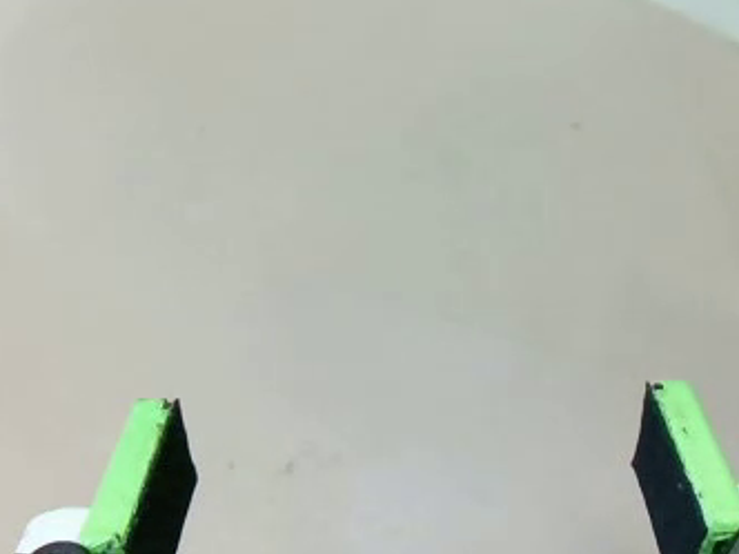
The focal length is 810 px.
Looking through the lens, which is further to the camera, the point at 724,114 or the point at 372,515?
the point at 724,114

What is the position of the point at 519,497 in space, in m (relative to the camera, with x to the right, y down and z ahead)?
(0.059, 0.087, 0.308)

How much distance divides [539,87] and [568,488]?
0.20 meters

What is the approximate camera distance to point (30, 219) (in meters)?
0.42

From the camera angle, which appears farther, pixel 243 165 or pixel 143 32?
pixel 143 32

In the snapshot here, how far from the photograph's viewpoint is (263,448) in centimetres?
33.8

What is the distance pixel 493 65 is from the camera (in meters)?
0.41

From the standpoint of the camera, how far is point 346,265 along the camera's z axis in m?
0.37

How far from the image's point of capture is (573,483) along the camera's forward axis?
30.5cm

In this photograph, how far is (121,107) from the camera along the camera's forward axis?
1.461ft

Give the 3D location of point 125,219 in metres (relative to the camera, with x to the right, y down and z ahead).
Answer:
(-0.127, -0.029, 0.407)

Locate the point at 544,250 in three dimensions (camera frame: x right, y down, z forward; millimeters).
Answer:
(77, -11, 353)

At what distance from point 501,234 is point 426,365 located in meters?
0.07

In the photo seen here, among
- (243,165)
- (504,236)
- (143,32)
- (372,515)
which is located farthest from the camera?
(143,32)

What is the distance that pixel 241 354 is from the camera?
0.36 m

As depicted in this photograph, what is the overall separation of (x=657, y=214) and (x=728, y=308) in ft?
0.18

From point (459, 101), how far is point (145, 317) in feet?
0.62

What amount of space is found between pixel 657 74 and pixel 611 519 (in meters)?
0.22

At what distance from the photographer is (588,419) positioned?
1.035 ft

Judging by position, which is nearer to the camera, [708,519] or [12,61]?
[708,519]

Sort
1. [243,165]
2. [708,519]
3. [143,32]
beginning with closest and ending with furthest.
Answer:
[708,519]
[243,165]
[143,32]

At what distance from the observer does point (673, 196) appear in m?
0.35

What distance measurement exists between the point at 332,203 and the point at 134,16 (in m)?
0.21
